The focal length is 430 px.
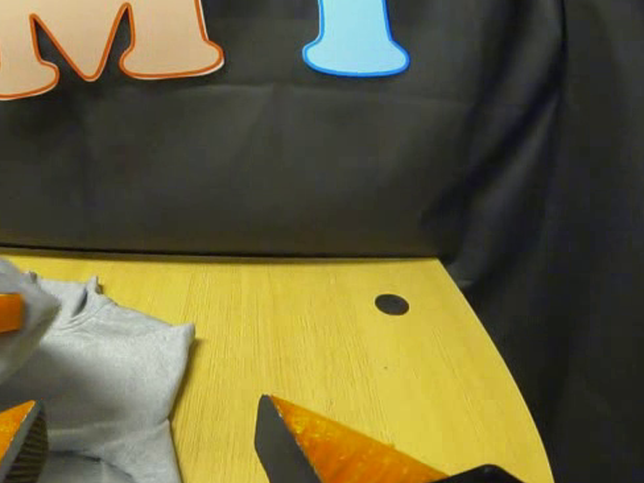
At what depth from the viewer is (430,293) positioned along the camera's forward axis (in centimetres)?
70.5

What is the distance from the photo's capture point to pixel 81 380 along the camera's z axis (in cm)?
38.0

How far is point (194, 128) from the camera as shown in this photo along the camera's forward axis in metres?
0.586

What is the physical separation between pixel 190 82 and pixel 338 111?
8.95 inches

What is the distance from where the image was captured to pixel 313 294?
65.0 centimetres

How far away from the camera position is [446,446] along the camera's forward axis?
0.426m

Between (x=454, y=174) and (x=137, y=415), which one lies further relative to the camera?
(x=454, y=174)

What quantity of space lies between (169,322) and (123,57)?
0.437 meters

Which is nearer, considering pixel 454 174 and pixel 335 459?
pixel 335 459

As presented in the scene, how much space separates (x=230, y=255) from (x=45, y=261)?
0.325m

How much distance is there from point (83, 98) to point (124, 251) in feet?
1.003

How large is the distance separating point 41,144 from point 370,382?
0.613 meters

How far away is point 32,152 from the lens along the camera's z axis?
1.748 feet

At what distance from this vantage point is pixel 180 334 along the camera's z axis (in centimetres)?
47.2

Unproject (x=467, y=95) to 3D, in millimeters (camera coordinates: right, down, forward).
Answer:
(277, -268, 674)

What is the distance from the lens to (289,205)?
679 millimetres

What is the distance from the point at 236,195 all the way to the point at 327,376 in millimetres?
340

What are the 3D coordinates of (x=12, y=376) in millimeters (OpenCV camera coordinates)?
(-320, 178, 350)

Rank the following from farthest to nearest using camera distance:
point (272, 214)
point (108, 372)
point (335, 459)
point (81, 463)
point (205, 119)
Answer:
point (272, 214) > point (205, 119) > point (108, 372) > point (81, 463) > point (335, 459)

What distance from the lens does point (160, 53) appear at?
51.8 centimetres

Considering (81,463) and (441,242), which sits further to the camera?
(441,242)

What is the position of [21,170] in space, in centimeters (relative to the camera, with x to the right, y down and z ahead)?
(-46.8, -13.3, 54.2)

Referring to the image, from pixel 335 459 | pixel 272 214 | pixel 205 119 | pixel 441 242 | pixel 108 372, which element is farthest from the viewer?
pixel 441 242
